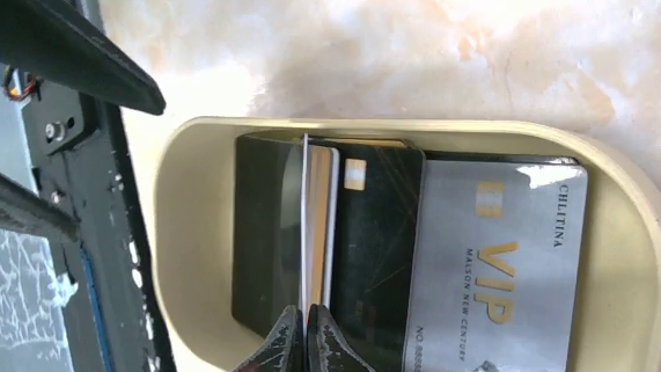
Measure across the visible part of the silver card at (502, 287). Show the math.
True size ≈ 5.1 cm
Edge pixels: (412, 278), (573, 295)
Size in pixels = √((573 - 412)² + (295 - 278)²) = 162 px
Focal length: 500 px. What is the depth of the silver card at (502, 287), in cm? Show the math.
Depth = focal length × true size / size in pixels = 500 × 5.1 / 162 = 15.7 cm
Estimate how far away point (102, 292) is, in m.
0.349
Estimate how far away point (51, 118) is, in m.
0.346
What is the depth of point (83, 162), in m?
0.338
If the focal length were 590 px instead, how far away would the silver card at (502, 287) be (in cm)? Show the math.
Depth = focal length × true size / size in pixels = 590 × 5.1 / 162 = 18.6 cm
